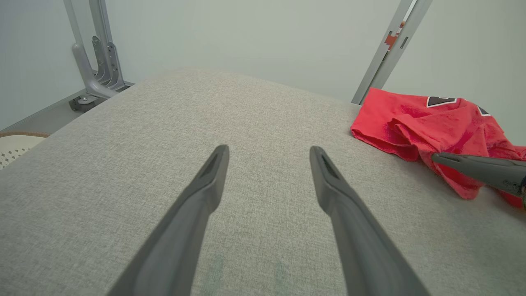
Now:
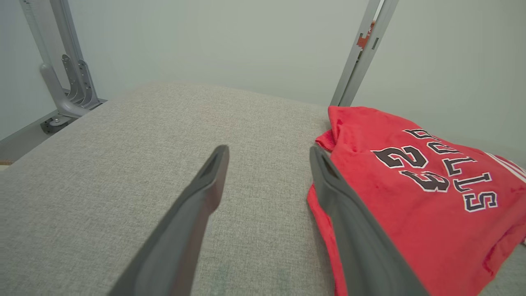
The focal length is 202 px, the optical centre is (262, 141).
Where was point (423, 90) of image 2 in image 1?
[449, 94]
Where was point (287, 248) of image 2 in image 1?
[315, 230]
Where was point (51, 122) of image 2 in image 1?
[79, 100]
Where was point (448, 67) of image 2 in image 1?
[478, 72]
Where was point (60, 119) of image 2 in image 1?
[88, 98]
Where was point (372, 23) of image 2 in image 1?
[401, 23]
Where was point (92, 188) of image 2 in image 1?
[133, 160]
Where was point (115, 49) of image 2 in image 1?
[143, 34]
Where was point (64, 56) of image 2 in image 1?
[94, 37]
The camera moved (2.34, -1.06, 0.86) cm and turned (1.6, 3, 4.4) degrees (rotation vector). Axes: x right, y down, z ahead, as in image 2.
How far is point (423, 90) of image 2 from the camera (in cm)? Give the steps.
Match in image 1: (449, 94)
Lens distortion: too large to triangulate
Estimated depth ≈ 67.7 cm
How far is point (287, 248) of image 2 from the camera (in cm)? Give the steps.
Match in image 1: (315, 230)
Lens distortion: small
Corrected for the turn = (315, 230) rotated by (-1.6, -3, -4.4) degrees = (311, 232)
Parallax in x = 311 - 287 = 24 px
Pixels from centre = 311 - 262 = 49 px
Depth = (focal length · move right - pixels from centre · move ahead) / parallax = (202 · 2.34 - 49 · 0.86) / 24 = (472.68 - 42.14) / 24 = 430.54 / 24 = 17.9 cm
